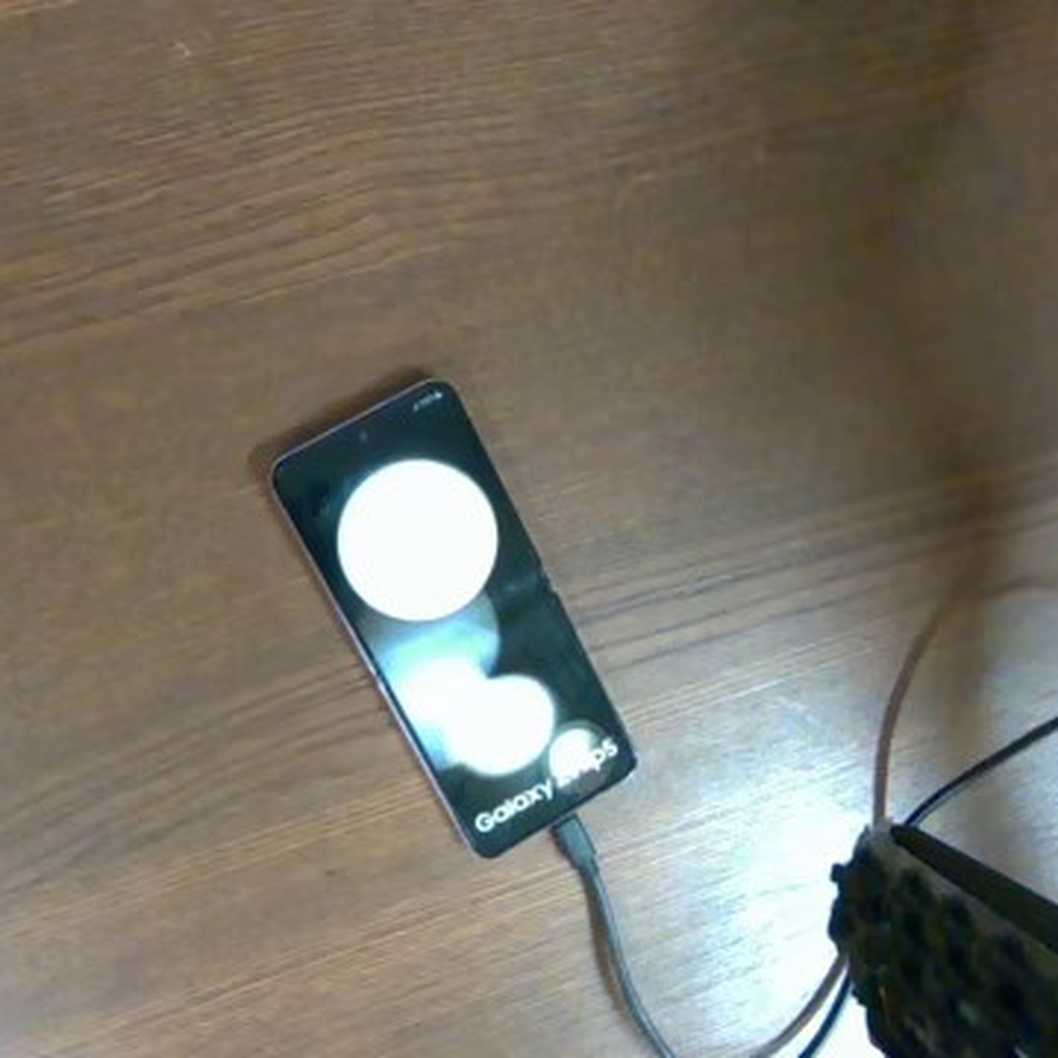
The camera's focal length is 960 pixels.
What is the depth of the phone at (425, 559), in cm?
34.8
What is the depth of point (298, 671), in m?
0.336
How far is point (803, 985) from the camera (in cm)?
38.3
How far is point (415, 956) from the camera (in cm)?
35.2
